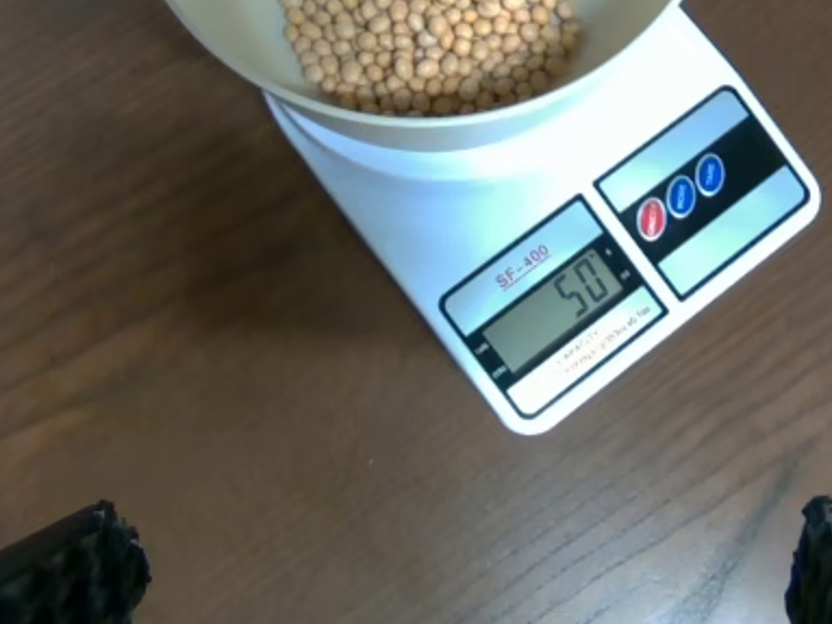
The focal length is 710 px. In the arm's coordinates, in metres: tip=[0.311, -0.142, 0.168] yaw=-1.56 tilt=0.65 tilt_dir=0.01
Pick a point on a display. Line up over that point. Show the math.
Display: pixel (581, 288)
Going straight down, the gripper lands at: (466, 485)
Gap right in the image ≈ 0.041 m
Gap up in the image ≈ 0.072 m
Image right, in the arm's axes = (cos(yaw), sin(yaw)) = (cos(-1.56), sin(-1.56)) = (0.011, -1.000)
Image up, in the arm's axes = (-sin(yaw), cos(yaw)) = (1.000, 0.011)
Move = gap right * image right + gap up * image up = 0.041 * (0.011, -1.000) + 0.072 * (1.000, 0.011) = (0.072, -0.040) m
New position = tip + move = (0.311, -0.142) + (0.072, -0.040) = (0.383, -0.182) m
Length of the move = sqrt(0.072^2 + (-0.040)^2) = 0.082 m
Lined up to begin with (within 0.02 m)? 0.082 >= 0.02, so no
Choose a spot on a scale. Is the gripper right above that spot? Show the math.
Scale: pixel (561, 238)
Going straight down, the gripper lands at: (466, 485)
Gap right in the image ≈ 0.034 m
Gap up in the image ≈ 0.090 m
Image right, in the arm's axes = (cos(yaw), sin(yaw)) = (cos(-1.56), sin(-1.56)) = (0.011, -1.000)
Image up, in the arm's axes = (-sin(yaw), cos(yaw)) = (1.000, 0.011)
Move = gap right * image right + gap up * image up = 0.034 * (0.011, -1.000) + 0.090 * (1.000, 0.011) = (0.090, -0.033) m
New position = tip + move = (0.311, -0.142) + (0.090, -0.033) = (0.401, -0.175) m
Length of the move = sqrt(0.090^2 + (-0.033)^2) = 0.096 m
Lined up (within 0.02 m)? 0.096 >= 0.02, so no
